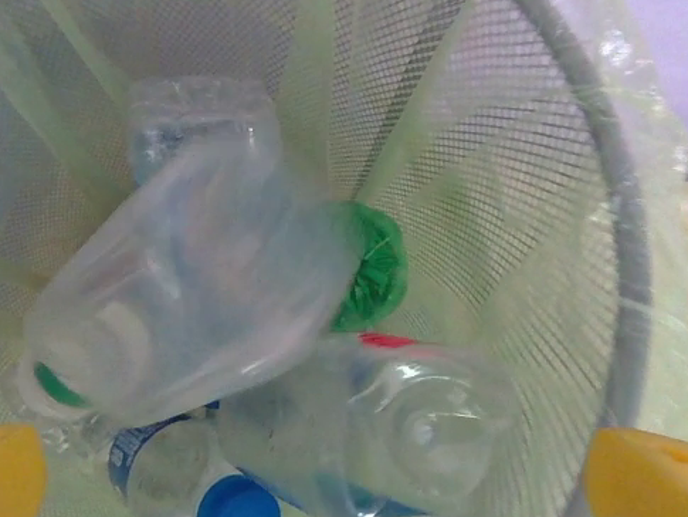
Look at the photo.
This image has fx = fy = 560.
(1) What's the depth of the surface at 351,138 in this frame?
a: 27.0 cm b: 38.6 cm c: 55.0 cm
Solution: a
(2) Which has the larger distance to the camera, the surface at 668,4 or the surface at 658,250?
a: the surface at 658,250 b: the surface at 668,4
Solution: b
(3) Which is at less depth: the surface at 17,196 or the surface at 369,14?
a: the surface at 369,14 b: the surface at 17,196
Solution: a
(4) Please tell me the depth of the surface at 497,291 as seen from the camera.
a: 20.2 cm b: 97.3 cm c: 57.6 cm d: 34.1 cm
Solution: a
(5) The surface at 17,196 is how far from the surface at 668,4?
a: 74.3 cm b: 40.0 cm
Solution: b
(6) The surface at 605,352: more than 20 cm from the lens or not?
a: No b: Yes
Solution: a
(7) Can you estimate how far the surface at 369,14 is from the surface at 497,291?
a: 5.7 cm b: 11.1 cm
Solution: b
